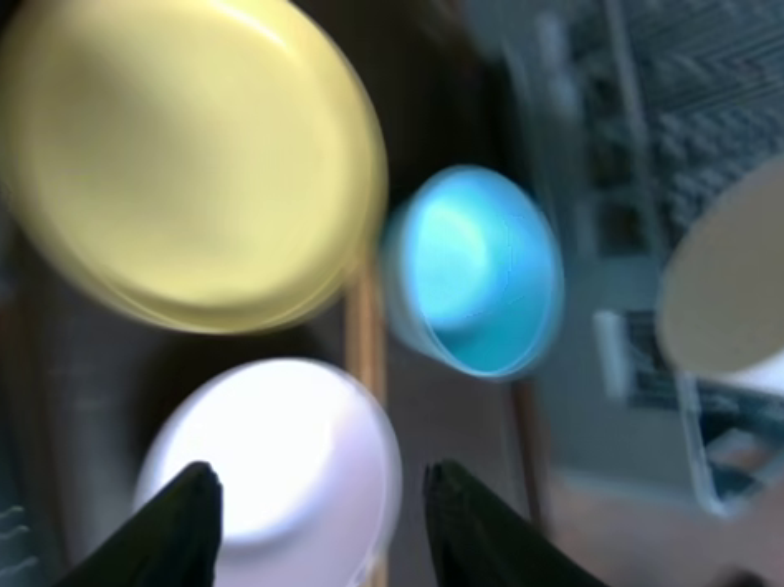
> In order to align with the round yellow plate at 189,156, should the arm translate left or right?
left
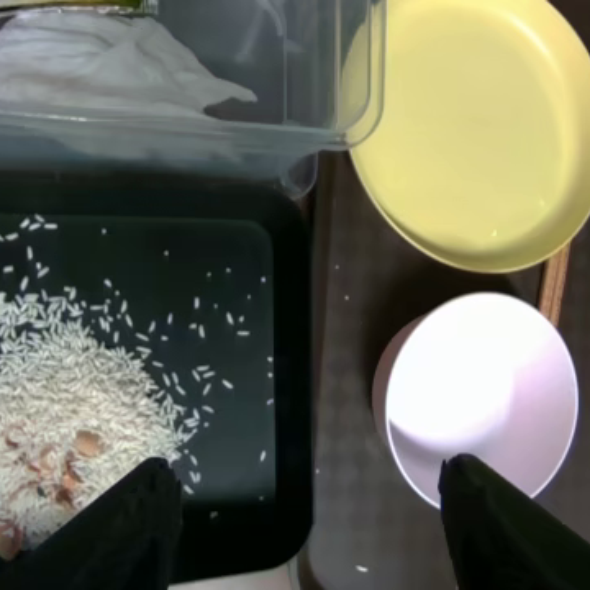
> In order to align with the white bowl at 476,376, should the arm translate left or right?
right
